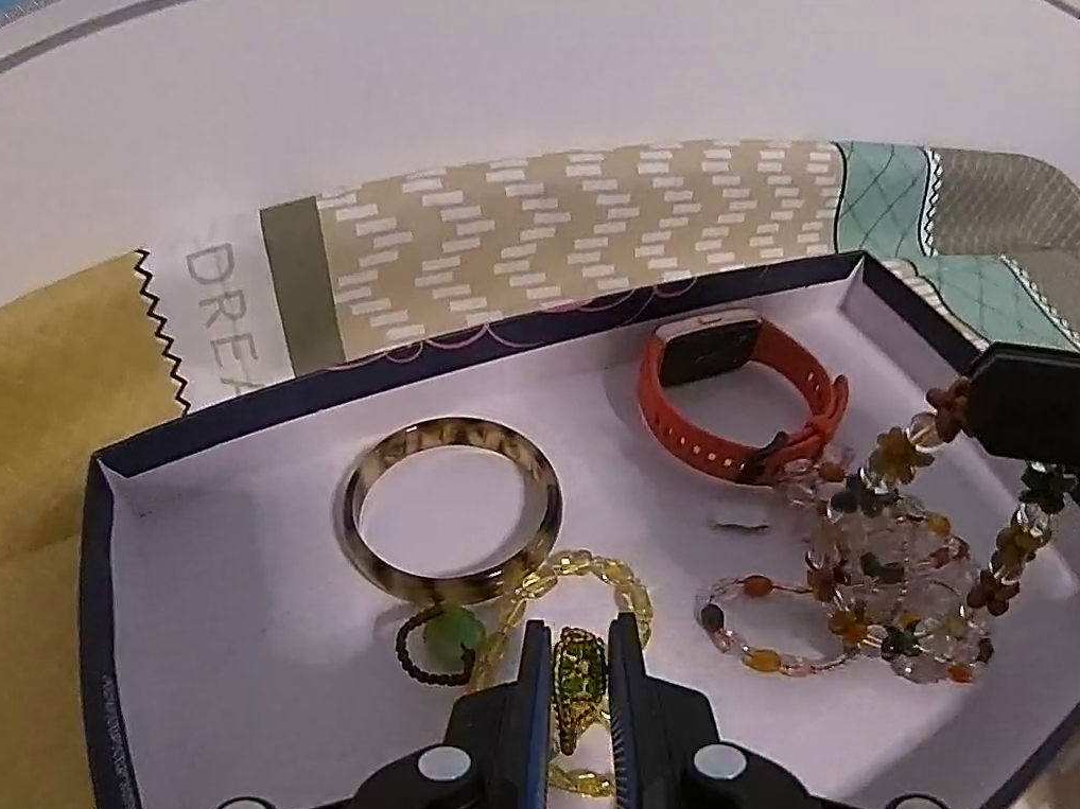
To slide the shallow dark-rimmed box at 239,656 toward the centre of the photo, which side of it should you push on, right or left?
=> left
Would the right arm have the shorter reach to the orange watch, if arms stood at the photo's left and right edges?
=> yes
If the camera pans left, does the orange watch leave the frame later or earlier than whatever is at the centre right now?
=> earlier
